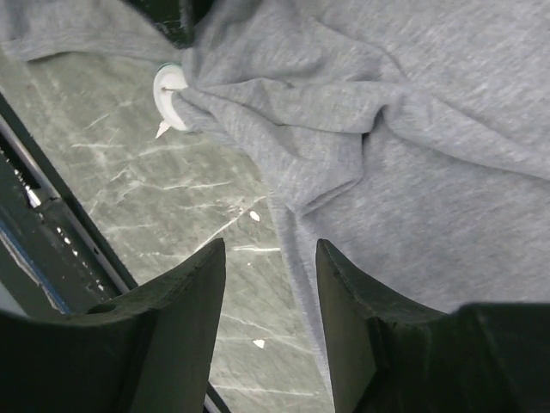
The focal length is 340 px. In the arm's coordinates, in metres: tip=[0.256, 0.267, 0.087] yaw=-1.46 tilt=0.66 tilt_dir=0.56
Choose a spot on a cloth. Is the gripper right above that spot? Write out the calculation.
Cloth: pixel (390, 120)
Going straight down, the gripper lands at: (308, 205)
Gap right in the picture ~ 0.045 m
Gap up in the picture ~ 0.053 m
Picture right, in the arm's axes = (cos(yaw), sin(yaw)) = (cos(-1.46), sin(-1.46)) = (0.111, -0.994)
Picture up, in the arm's axes = (-sin(yaw), cos(yaw)) = (0.994, 0.111)
Move = gap right * picture right + gap up * picture up = 0.045 * (0.111, -0.994) + 0.053 * (0.994, 0.111) = (0.058, -0.039) m
New position = tip + move = (0.256, 0.267) + (0.058, -0.039) = (0.314, 0.228) m
Distance to move = sqrt(0.058**2 + (-0.039)**2) = 0.070 m
Lined up (within 0.02 m)? 0.070 >= 0.02, so no
